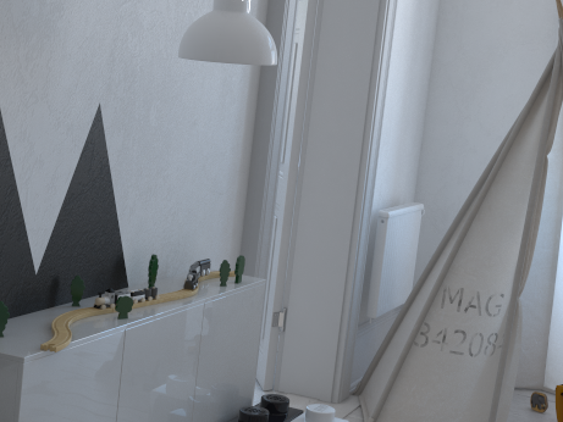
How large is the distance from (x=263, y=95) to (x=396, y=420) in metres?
1.21

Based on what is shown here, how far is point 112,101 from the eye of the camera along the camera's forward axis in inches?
90.9

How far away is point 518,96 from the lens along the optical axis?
4.31 meters

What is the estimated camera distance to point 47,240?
2175 mm

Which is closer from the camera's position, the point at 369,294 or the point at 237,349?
the point at 237,349

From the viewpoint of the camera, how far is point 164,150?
2.54m

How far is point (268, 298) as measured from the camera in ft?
13.1

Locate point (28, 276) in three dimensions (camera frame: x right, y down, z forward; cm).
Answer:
(-48, 12, 214)

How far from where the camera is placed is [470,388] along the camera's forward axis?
3.40 meters

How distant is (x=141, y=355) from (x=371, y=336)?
207 cm

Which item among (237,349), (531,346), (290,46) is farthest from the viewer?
(531,346)

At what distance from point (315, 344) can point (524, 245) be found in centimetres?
89

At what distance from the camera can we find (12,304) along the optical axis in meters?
2.11

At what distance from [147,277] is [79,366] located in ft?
1.81

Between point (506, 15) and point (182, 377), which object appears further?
point (506, 15)

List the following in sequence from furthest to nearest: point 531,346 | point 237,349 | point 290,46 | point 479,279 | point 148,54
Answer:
point 531,346
point 479,279
point 290,46
point 237,349
point 148,54

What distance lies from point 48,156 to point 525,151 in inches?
75.8

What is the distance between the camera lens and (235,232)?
296 centimetres

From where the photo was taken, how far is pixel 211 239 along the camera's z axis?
283 centimetres

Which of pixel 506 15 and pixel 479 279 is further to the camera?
pixel 506 15

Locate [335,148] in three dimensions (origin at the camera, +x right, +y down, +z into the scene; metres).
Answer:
(0.19, -0.22, 3.77)

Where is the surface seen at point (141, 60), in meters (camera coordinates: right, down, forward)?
(-0.30, -0.33, 2.38)

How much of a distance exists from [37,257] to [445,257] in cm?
196
